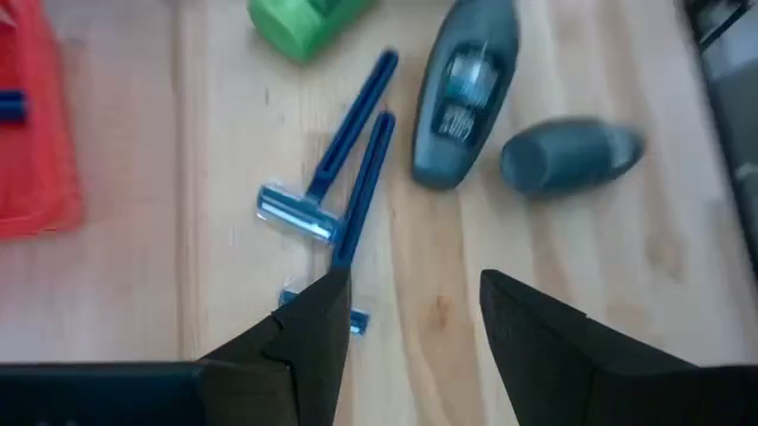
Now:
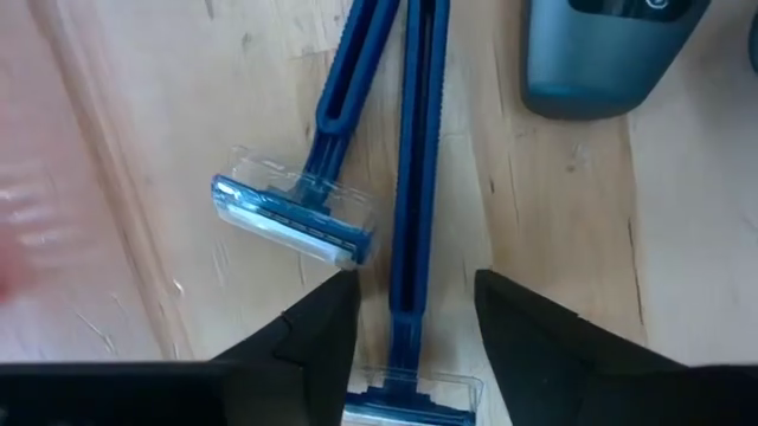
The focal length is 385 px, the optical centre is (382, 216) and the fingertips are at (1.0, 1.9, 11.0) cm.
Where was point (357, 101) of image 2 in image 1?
[338, 165]
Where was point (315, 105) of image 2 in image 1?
[315, 162]
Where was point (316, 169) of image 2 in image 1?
[311, 195]
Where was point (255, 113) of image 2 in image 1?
[278, 154]
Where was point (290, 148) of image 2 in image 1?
[296, 179]
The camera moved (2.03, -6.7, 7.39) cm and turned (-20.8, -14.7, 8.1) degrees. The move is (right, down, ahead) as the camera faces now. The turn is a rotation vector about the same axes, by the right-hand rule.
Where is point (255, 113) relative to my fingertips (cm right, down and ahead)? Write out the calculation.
Match in image 1: (278, 154)
Lens distortion: small
With the camera's turn undone = (278, 154) rotated by (20.8, 14.7, -8.1) degrees = (355, 11)
Shift in y = 11 - 113 = -102 px
Pixels from centre = 11 - 216 = -205 px
Depth = (focal length * move down - pixels from centre * move ahead) / shift = (385 * (-6.7) - (-205) * 7.39) / (-102) = (-2579.5 - (-1514.95)) / (-102) = -1064.55 / (-102) = 10.4 cm
Right of the camera = (x - centre x) * depth / focal length = (255 - 382) * 10.4 / 385 = -3.4 cm
Down from the camera = (y - centre y) * depth / focal length = (113 - 216) * 10.4 / 385 = -2.8 cm
Offset = (right, down, depth) - fingertips = (-3.4, -2.8, 10.4) - (1.0, 1.9, 11.0) = (-4.4, -4.7, -0.6) cm
Between the fingers? no
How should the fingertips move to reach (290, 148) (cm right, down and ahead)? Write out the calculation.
Match in image 1: (296, 179)
Lens distortion: small
With the camera's turn undone = (296, 179) rotated by (20.8, 14.7, -8.1) degrees = (378, 36)
Shift in y = 36 - 148 = -112 px
Pixels from centre = 36 - 216 = -180 px
Depth = (focal length * move down - pixels from centre * move ahead) / shift = (385 * (-6.7) - (-180) * 7.39) / (-112) = (-2579.5 - (-1330.2)) / (-112) = -1249.3 / (-112) = 11.2 cm
Right of the camera = (x - centre x) * depth / focal length = (290 - 382) * 11.2 / 385 = -2.7 cm
Down from the camera = (y - centre y) * depth / focal length = (148 - 216) * 11.2 / 385 = -2.0 cm
Offset = (right, down, depth) - fingertips = (-2.7, -2.0, 11.2) - (1.0, 1.9, 11.0) = (-3.7, -3.9, 0.2) cm
Between the fingers? no
